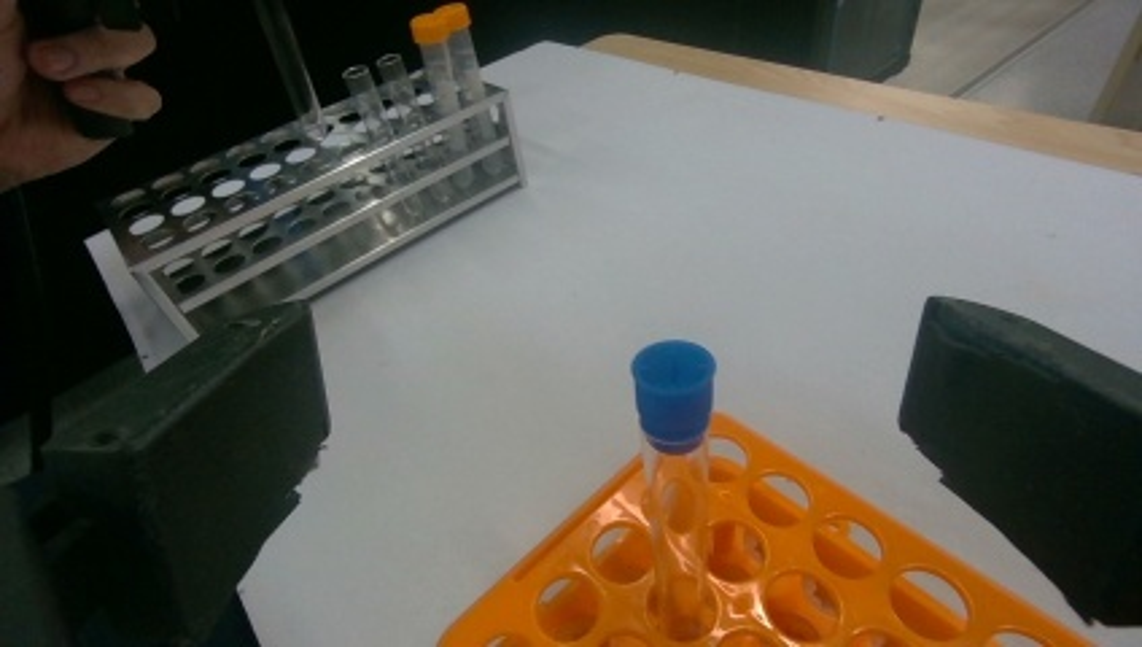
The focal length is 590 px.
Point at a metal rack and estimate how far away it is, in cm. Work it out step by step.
Pixel: (329, 214)
Opposite edges: (134, 279), (509, 120)
Apparent size = √((509 - 134)² + (279 - 120)²) = 407 px
Actual size ≈ 24.1 cm
Distance = focal length · actual size / apparent size = 590 · 24.1 / 407 = 34.9 cm
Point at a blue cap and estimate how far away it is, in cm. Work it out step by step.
Pixel: (672, 367)
Opposite edges: (674, 341), (674, 451)
Apparent size = 451 - 341 = 110 px
Actual size ≈ 2.2 cm
Distance = focal length · actual size / apparent size = 590 · 2.2 / 110 = 11.8 cm
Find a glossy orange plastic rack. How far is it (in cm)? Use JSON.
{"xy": [825, 575], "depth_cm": 15.9}
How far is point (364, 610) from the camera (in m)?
0.220
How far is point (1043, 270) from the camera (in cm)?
29.9
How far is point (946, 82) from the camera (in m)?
1.956
